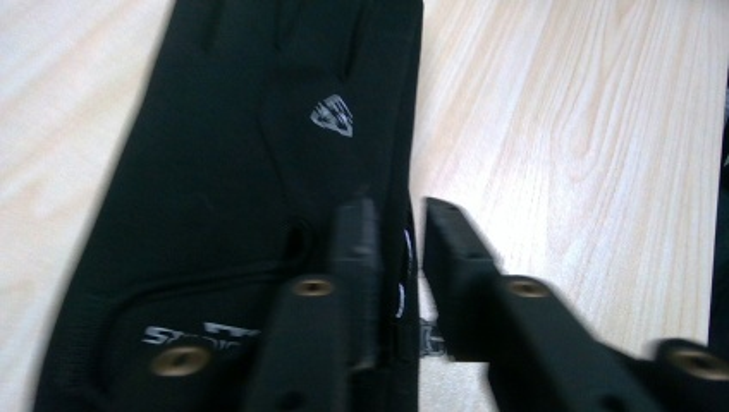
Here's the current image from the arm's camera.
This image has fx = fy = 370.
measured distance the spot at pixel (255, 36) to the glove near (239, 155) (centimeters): 6
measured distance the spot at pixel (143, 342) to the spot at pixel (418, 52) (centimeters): 16
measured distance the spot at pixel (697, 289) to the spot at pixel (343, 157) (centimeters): 16
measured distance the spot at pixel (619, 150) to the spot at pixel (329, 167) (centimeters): 14
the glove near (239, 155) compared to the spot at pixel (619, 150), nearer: glove near (239, 155)
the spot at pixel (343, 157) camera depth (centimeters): 14
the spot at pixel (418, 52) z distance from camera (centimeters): 17
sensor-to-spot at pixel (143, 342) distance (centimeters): 10
